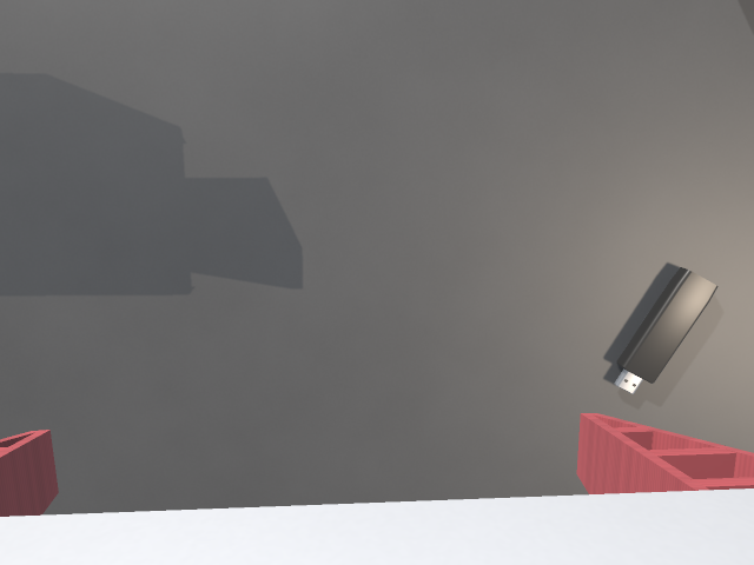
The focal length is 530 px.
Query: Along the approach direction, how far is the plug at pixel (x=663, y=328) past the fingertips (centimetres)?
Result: approximately 7.5 cm
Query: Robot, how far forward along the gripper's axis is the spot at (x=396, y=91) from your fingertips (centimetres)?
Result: approximately 8.2 cm
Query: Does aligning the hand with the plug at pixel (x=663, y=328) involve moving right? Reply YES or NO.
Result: YES
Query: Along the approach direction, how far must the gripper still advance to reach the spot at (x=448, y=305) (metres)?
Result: approximately 0.084 m
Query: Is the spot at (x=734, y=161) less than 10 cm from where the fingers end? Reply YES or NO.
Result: NO
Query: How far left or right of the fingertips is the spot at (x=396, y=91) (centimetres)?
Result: right 2.2 cm
